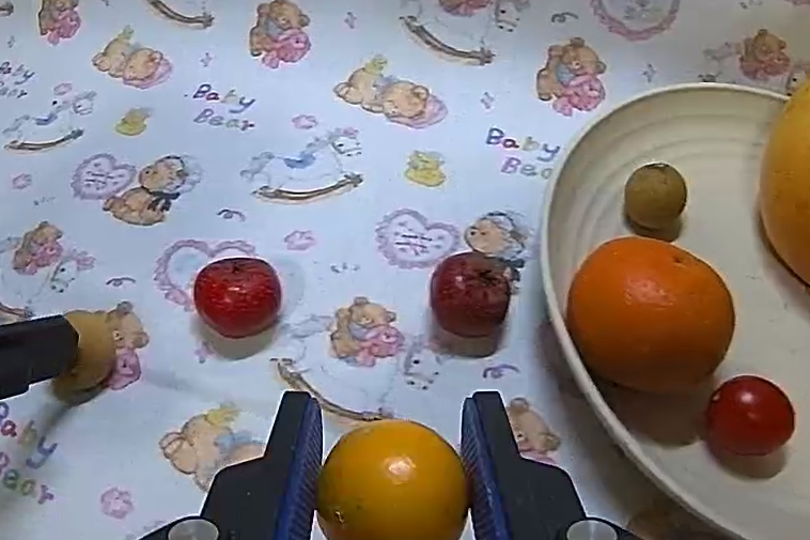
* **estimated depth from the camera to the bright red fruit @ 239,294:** 0.19 m
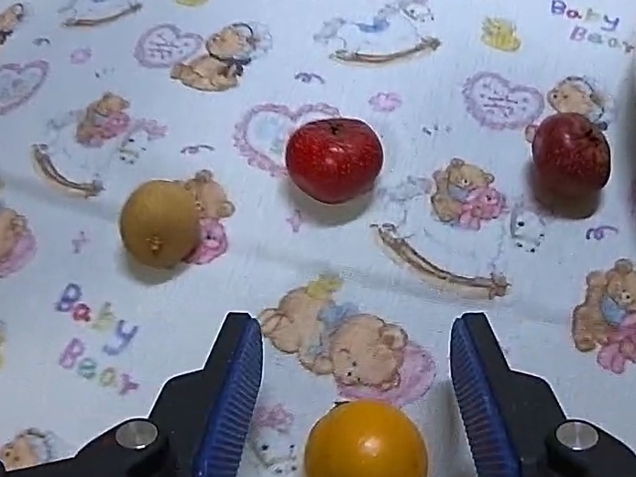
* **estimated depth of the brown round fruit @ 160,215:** 0.15 m
